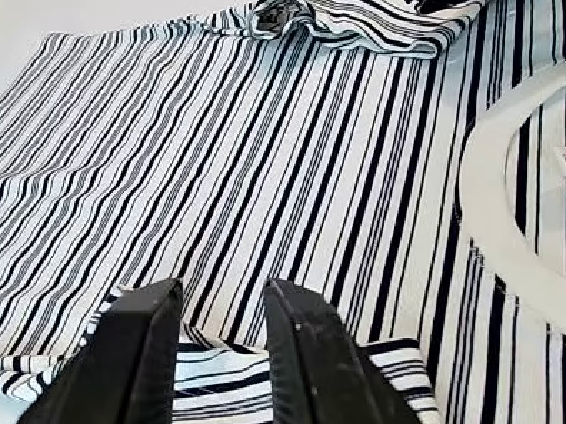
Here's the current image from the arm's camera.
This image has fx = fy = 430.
Operator: Is the surface at (166, 183) less than 12 centimetres out from the lens?
Robot: no
Operator: Tell me how far into the scene the surface at (116, 112) sits, measured from the camera. Answer in cm. Roughly is fine. Say it as you would aloud.
Robot: thirty-two centimetres
Operator: Please tell me the depth of the surface at (379, 72) as seen from the camera. Answer in cm. Roughly is fine. Say it as you would aloud.
Robot: twenty-eight centimetres
